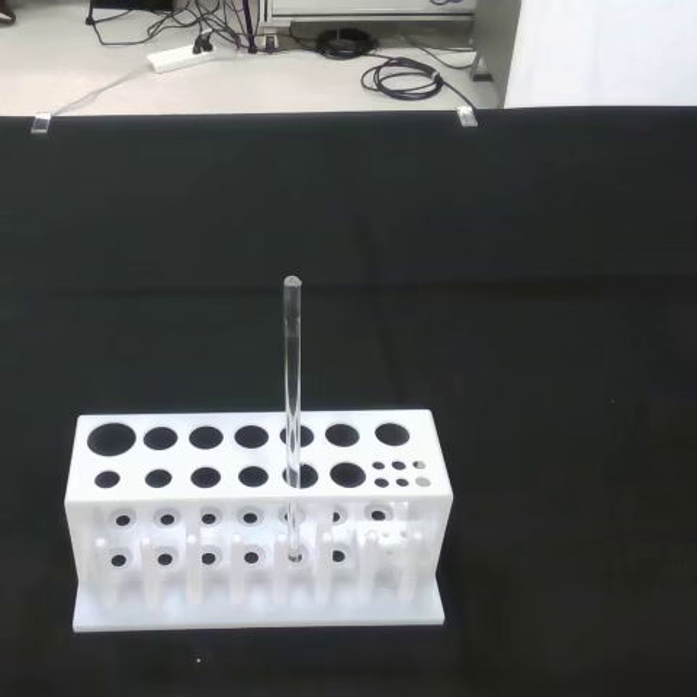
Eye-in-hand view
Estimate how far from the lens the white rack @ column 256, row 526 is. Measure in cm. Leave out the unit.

54.0

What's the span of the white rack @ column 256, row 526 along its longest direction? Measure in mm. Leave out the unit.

228

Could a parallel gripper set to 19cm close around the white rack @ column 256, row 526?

Yes.

